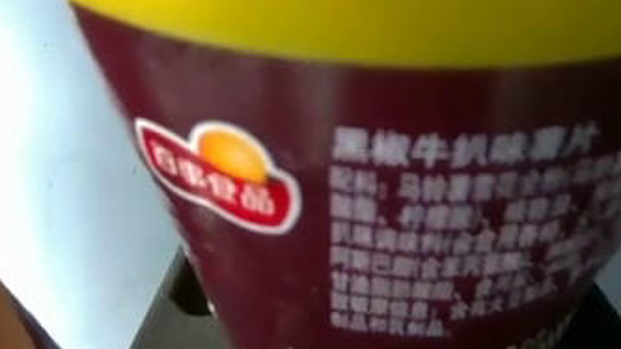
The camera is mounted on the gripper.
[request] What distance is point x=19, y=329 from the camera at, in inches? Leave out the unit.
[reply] 6.3
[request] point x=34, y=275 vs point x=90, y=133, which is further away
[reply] point x=90, y=133
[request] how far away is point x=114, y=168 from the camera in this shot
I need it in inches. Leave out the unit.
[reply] 11.7
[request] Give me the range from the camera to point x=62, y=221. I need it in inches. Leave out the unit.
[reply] 11.2
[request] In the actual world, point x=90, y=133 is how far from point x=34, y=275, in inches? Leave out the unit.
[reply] 3.1
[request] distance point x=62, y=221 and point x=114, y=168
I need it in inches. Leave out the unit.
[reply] 1.4
